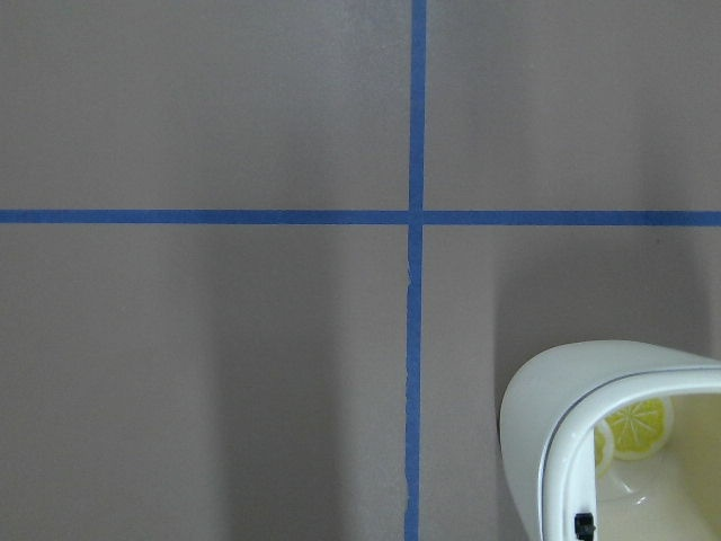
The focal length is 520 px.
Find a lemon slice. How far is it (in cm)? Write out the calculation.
Position in the image: (639, 425)
Endpoints: (613, 437), (672, 422)
Size in the image = sqrt((672 - 613)^2 + (437 - 422)^2) = 61 px
True size ≈ 4.1 cm
Distance = focal length * true size / size in the image = 520 * 4.1 / 61 = 35.0 cm
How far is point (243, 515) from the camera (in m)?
0.371
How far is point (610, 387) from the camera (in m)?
0.226
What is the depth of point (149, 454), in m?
0.375
